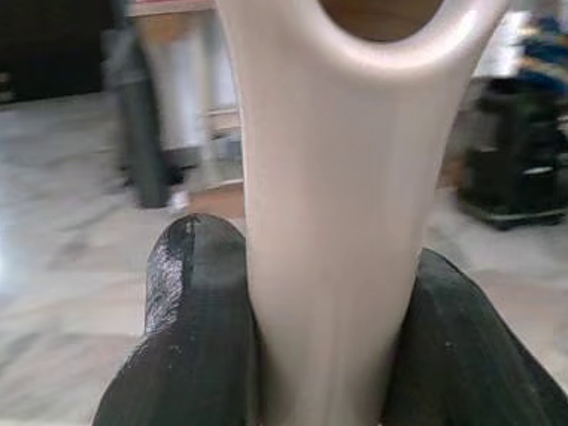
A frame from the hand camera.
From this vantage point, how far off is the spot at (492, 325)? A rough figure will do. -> Approximately 3 inches
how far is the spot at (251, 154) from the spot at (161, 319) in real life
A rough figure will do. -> Approximately 1 inch
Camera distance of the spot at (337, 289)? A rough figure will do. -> Approximately 3 inches
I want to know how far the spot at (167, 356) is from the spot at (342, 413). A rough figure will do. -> Approximately 1 inch
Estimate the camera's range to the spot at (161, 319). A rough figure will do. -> Approximately 3 inches
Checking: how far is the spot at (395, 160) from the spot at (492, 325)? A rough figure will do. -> Approximately 1 inch
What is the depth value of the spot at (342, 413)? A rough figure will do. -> Approximately 3 inches
